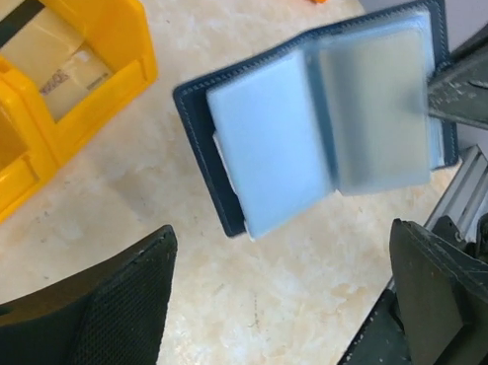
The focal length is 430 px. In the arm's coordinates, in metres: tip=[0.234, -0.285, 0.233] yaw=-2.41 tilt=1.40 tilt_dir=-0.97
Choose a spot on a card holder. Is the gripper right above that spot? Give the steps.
Card holder: pixel (312, 139)
Going straight down, the gripper lands at: (112, 318)
Offset right in the picture ≈ 0.050 m
Offset up in the picture ≈ 0.083 m
Picture right, in the arm's axes = (cos(yaw), sin(yaw)) = (cos(-2.41), sin(-2.41)) = (-0.744, -0.668)
Picture up, in the arm's axes = (-sin(yaw), cos(yaw)) = (0.668, -0.744)
Move = offset right × picture right + offset up × picture up = 0.050 × (-0.744, -0.668) + 0.083 × (0.668, -0.744) = (0.018, -0.095) m
New position = tip + move = (0.234, -0.285) + (0.018, -0.095) = (0.252, -0.380) m
Distance to move = √(0.018² + (-0.095)²) = 0.097 m
Lined up (within 0.02 m)? 0.097 ≥ 0.02, so no
